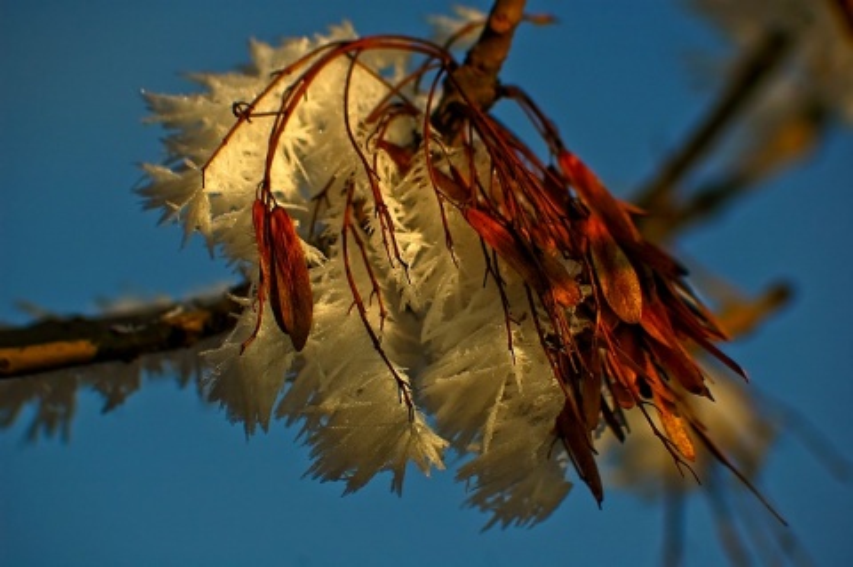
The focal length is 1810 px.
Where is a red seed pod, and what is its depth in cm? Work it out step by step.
Position in the image: (281, 274)
Opposite edges: (262, 199), (294, 347)
Size in pixels = √((294 - 262)² + (347 - 199)²) = 151 px
True size ≈ 3.3 cm
Depth = focal length × true size / size in pixels = 1810 × 3.3 / 151 = 39.6 cm
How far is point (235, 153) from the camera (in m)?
0.426
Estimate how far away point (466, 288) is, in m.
0.413
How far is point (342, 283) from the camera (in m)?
0.408
